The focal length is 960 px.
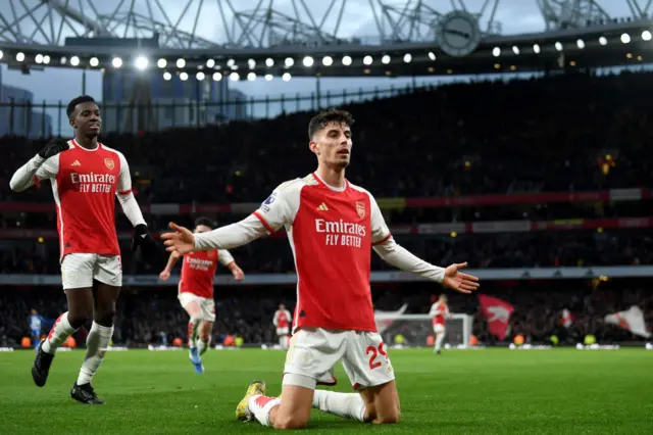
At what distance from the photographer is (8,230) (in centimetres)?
5741

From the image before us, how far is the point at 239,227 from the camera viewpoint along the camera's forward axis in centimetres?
756

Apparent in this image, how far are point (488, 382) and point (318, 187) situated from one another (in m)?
8.32

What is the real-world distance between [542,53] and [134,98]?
31469 millimetres

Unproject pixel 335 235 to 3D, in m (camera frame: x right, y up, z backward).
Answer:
(0.07, -0.15, -8.01)

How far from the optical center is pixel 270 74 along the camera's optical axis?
51.5 metres

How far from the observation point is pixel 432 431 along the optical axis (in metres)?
7.32

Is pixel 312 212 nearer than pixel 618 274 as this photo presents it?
Yes

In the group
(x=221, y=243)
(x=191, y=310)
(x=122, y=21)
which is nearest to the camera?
(x=221, y=243)

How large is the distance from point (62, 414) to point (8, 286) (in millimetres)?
50718

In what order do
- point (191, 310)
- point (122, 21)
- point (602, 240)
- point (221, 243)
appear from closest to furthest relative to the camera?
point (221, 243)
point (191, 310)
point (122, 21)
point (602, 240)

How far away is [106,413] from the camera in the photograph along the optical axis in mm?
9008

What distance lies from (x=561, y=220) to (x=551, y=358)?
1030 inches

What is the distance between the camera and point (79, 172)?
1023 cm

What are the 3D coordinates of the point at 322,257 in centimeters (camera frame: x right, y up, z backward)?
(-3, -33, -795)

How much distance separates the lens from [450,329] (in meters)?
43.8

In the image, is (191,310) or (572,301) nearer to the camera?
(191,310)

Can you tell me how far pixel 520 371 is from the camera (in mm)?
19406

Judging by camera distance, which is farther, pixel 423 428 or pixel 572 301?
pixel 572 301

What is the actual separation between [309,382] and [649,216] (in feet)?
148

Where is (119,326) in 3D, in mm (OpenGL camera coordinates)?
(-10848, -5705, -50594)

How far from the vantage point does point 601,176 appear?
165 feet

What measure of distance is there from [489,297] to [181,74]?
64.1ft
